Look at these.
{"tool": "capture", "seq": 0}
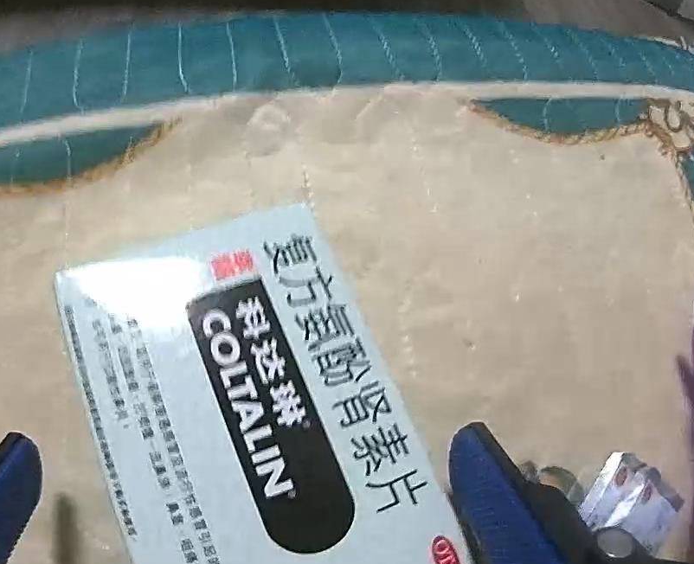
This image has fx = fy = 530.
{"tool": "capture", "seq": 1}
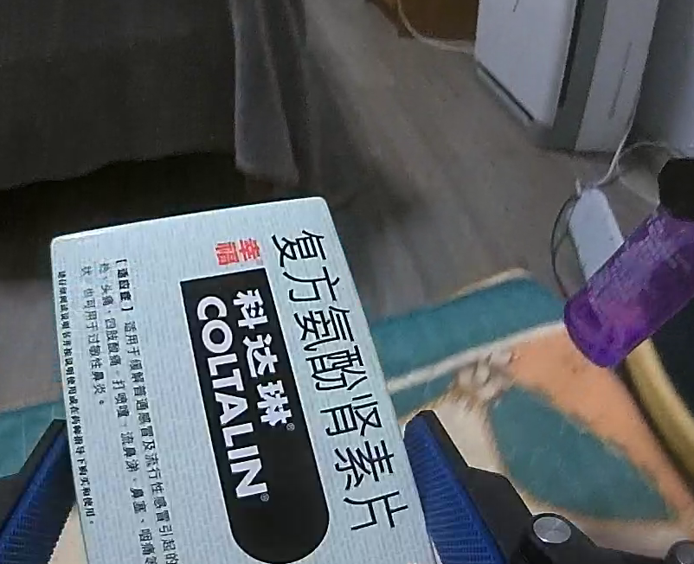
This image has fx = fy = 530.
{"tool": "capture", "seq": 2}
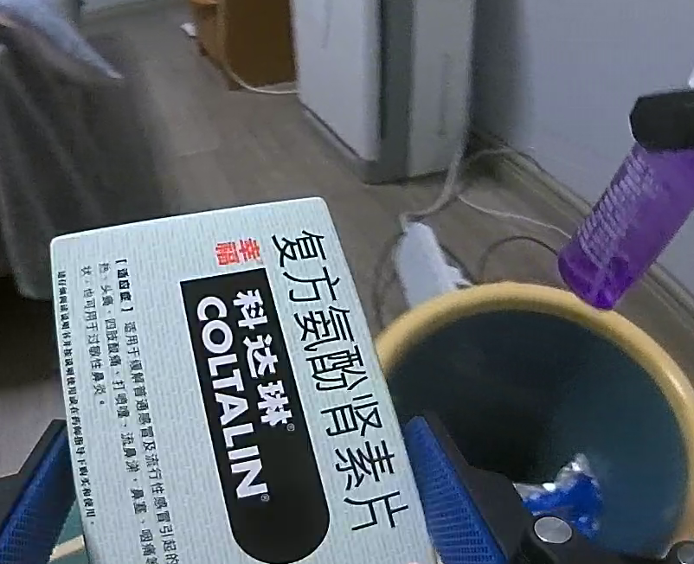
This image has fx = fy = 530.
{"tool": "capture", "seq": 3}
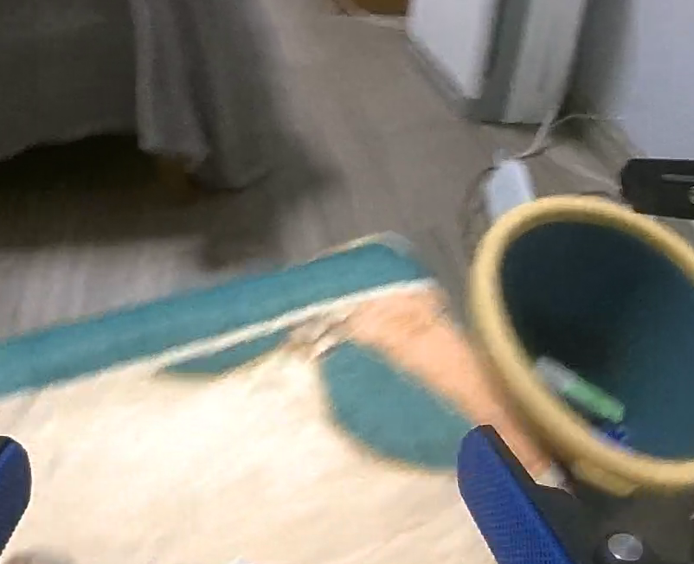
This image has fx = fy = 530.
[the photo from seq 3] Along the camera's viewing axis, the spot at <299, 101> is 41.3in out.
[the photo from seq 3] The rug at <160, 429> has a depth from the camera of 11.4in.
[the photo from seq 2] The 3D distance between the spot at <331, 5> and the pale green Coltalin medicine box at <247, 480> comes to 40.1in.
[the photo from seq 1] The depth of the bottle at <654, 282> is 6.7in.
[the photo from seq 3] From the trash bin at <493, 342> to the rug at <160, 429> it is 8.2in.
